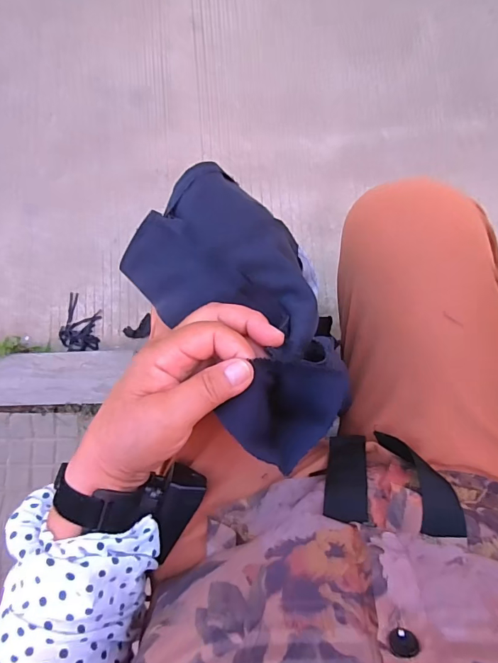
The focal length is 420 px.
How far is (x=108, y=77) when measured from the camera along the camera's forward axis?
3.452 feet

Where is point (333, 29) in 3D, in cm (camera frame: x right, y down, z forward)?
(20.2, -72.0, 100.7)

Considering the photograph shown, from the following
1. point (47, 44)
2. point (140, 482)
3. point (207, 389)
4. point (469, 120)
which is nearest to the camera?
point (207, 389)

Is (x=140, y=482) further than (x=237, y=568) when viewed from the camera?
Yes

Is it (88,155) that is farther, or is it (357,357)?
(88,155)

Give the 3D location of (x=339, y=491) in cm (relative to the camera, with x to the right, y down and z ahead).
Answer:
(7.0, 12.4, 32.6)

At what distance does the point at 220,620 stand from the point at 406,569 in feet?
0.341

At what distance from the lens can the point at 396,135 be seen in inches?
37.84

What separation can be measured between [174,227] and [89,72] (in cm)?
98.7

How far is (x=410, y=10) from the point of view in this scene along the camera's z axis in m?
0.985

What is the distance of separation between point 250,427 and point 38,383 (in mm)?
691

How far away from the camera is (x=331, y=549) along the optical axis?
24.6cm

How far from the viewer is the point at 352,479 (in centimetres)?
33.1

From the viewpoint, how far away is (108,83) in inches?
41.29

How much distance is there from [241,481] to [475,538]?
6.80 inches

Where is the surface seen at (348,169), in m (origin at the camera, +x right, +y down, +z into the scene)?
(0.222, -0.361, 0.942)

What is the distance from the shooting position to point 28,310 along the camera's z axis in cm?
98.8

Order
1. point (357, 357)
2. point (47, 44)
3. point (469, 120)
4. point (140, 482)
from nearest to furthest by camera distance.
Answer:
1. point (140, 482)
2. point (357, 357)
3. point (469, 120)
4. point (47, 44)

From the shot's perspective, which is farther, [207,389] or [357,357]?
[357,357]

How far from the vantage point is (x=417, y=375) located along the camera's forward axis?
0.349m

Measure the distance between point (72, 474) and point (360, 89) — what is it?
993 millimetres

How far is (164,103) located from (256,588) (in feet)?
3.463

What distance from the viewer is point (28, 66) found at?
1080mm
